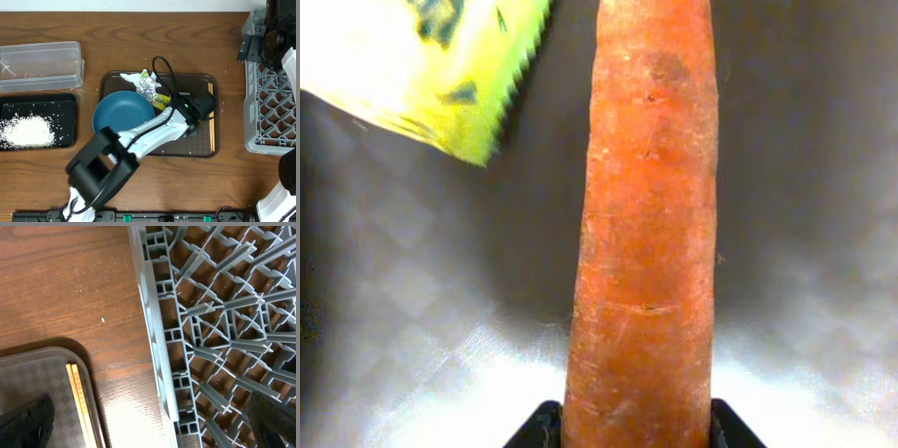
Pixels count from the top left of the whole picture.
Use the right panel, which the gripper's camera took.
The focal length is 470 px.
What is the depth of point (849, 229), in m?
0.109
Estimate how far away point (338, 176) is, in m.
0.111
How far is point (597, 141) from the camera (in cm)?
8.5
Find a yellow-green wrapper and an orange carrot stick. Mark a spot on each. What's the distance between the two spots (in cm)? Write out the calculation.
Yellow-green wrapper: at (408, 58), depth: about 9.8 cm
Orange carrot stick: at (645, 216), depth: about 8.0 cm
Difference across the image: about 6.1 cm
Depth difference = 9.8 - 8.0 = 1.8 cm
Straight-line distance = sqrt(difference across the image^2 + depth difference^2) = sqrt(6.1^2 + 1.8^2) = 6.4 cm
